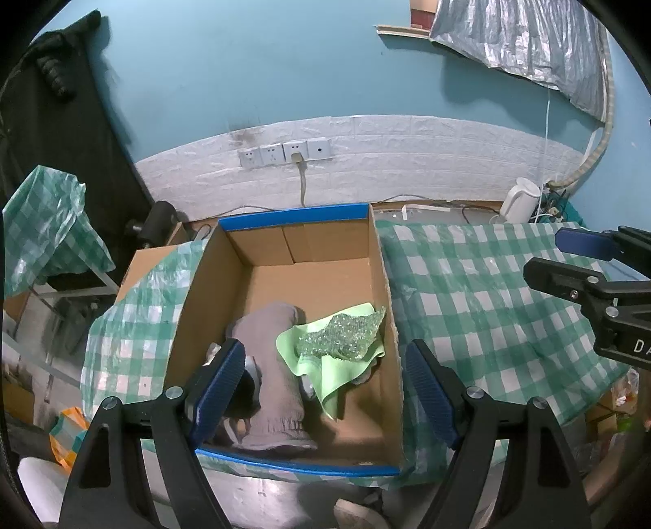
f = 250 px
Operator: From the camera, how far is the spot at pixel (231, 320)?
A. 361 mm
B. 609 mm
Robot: A
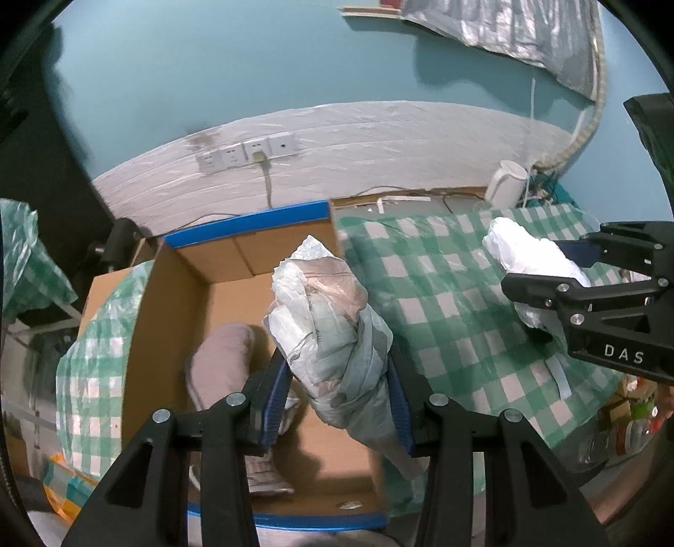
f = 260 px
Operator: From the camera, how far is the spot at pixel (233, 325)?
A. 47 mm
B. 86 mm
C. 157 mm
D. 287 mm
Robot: D
